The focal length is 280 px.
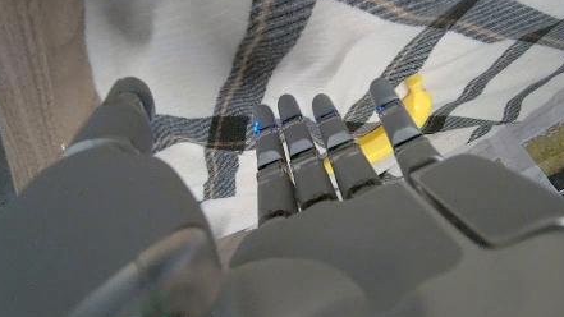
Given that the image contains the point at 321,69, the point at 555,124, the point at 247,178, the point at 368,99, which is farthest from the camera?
the point at 555,124

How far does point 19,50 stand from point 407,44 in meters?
0.275

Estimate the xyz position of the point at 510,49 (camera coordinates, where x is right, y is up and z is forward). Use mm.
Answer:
(264, 116, 316)

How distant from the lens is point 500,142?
0.570m

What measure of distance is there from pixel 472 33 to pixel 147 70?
0.286 meters

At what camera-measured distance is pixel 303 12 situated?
17.8 centimetres

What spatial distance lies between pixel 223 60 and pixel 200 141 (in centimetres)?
8.9

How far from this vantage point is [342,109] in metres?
0.304

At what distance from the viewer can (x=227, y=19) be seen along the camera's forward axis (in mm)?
167

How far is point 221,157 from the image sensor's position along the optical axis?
0.291 metres

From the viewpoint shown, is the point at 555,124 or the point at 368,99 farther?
the point at 555,124

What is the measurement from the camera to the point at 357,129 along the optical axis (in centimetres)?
35.8

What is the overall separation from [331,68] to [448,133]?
32.4cm

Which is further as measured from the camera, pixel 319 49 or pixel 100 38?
pixel 319 49

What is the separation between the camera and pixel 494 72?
348 mm

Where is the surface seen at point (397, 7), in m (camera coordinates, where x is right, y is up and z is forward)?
(0.081, 0.098, 0.192)

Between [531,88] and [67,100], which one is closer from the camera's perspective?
[67,100]

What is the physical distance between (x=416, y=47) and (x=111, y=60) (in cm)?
24.9

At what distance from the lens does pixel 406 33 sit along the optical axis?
9.06 inches

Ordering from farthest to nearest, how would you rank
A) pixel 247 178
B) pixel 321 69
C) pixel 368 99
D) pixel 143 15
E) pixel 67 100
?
pixel 247 178 → pixel 368 99 → pixel 321 69 → pixel 67 100 → pixel 143 15

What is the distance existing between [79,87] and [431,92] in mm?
349

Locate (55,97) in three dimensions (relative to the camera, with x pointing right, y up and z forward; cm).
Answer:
(-14.2, 3.6, 18.0)

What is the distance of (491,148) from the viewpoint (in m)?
0.583
